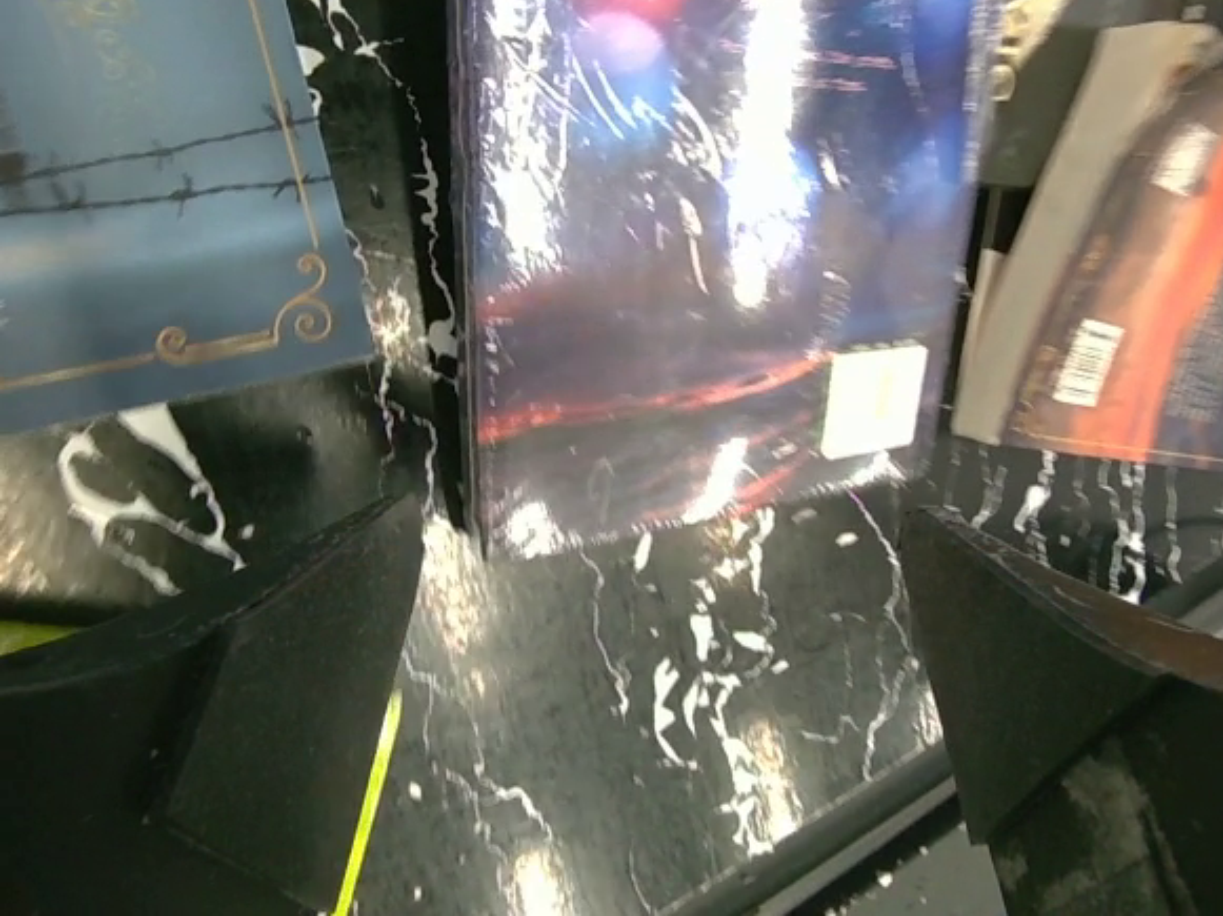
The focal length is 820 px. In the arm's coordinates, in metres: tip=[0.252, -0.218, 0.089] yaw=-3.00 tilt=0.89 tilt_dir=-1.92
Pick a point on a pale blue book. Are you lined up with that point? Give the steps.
Pale blue book: at (175, 251)
Going straight down, the gripper lands at: (545, 473)
Gap right in the image ≈ -0.076 m
Gap up in the image ≈ 0.048 m
Image right, in the arm's axes = (cos(yaw), sin(yaw)) = (cos(-3.00), sin(-3.00)) = (-0.990, -0.141)
Image up, in the arm's axes = (-sin(yaw), cos(yaw)) = (0.141, -0.990)
Move = gap right × image right + gap up × image up = -0.076 × (-0.990, -0.141) + 0.048 × (0.141, -0.990) = (0.082, -0.037) m
Goal = tip + move = (0.252, -0.218) + (0.082, -0.037) = (0.334, -0.255) m
Distance to move = √(0.082² + (-0.037)²) = 0.090 m
Lined up (within 0.02 m)? 0.090 ≥ 0.02, so no
